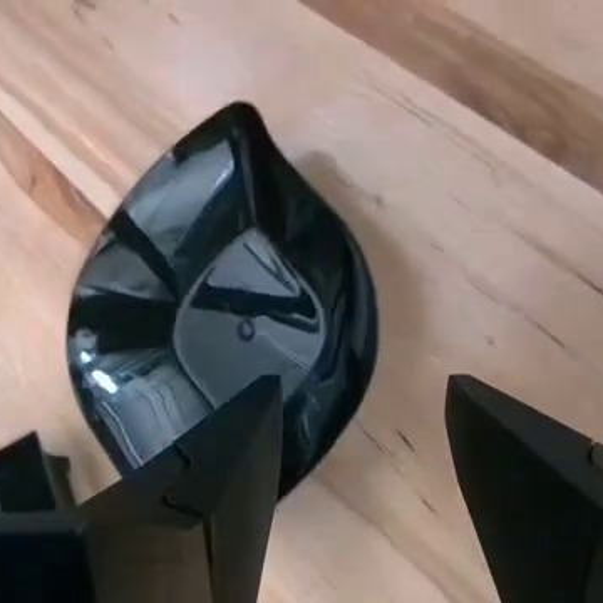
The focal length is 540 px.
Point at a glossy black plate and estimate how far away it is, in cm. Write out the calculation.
Location: (221, 298)
Edge pixels: (121, 205), (318, 459)
Span in pixels = sqrt((318 - 121)^2 + (459 - 205)^2) = 321 px
True span: about 8.2 cm
Depth = focal length * true span / span in pixels = 540 * 8.2 / 321 = 13.8 cm
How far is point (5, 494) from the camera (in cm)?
18.1
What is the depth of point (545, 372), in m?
0.12
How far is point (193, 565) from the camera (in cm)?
5.4
